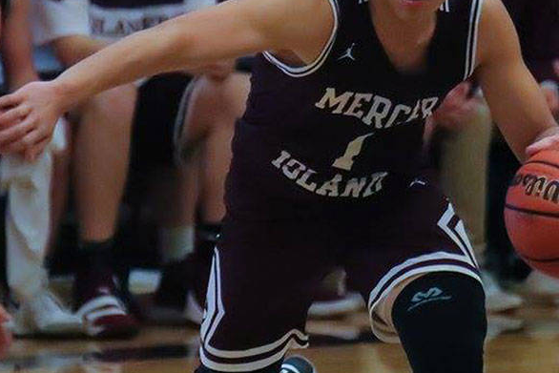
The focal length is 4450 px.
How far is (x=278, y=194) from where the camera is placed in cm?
923

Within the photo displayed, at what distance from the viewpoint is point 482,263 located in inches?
721

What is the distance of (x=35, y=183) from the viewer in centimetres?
1604

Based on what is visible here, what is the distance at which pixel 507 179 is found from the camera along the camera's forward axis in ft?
61.3

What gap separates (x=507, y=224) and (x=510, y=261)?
10.1m

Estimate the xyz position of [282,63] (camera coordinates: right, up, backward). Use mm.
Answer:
(7, 251, -9065)

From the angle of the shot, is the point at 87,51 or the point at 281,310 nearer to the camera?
the point at 281,310

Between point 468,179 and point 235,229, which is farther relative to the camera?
point 468,179

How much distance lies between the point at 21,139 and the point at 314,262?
2098 millimetres

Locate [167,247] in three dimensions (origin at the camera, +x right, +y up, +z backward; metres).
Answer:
(-0.44, -0.24, -17.35)

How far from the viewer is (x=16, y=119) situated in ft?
23.9

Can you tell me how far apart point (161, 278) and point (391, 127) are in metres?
8.60

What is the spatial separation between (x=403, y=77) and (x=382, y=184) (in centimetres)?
42

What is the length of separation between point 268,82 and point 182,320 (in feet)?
25.8

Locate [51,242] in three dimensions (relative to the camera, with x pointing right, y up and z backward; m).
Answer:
(-0.86, -0.21, -16.83)

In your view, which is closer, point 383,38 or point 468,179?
point 383,38

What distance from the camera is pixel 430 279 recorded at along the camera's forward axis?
28.4ft

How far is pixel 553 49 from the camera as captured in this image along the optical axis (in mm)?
18117

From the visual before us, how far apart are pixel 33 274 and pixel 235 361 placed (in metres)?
6.75

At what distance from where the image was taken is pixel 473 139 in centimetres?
1750

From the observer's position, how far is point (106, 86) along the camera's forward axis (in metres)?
7.74
